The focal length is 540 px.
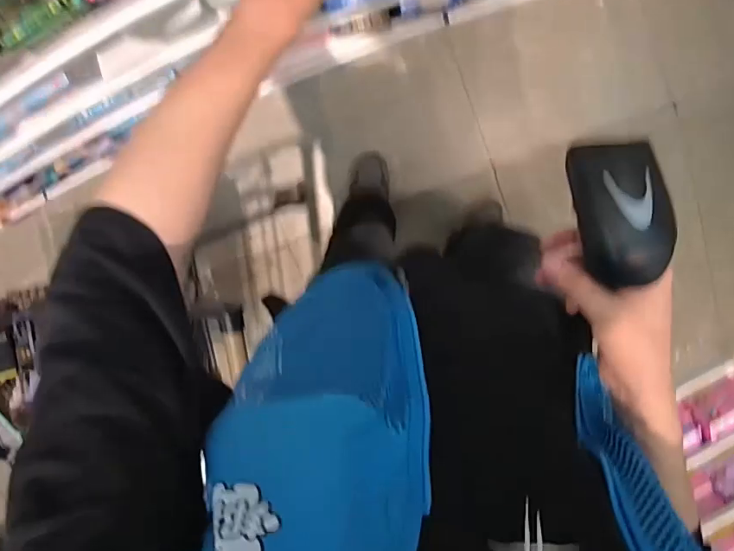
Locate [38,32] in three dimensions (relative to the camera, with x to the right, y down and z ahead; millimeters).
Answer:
(-333, -228, 417)

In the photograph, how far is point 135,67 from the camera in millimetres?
822

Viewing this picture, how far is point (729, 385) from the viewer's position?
4.621 feet

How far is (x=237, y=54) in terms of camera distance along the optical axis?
1.106ft

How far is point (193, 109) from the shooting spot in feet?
1.070

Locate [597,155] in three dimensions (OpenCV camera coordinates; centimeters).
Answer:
(14.6, -7.4, 31.1)

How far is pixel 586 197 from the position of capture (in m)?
0.310

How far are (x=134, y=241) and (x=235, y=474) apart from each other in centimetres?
15.2

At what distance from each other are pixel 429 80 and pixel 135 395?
4.152ft

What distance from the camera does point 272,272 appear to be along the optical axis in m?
1.532

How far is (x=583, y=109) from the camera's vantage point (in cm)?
136.2

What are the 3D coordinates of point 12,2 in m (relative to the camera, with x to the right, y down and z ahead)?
(-0.310, -0.220, 0.337)

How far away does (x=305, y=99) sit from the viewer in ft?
4.436

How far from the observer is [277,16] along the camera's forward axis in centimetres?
35.0
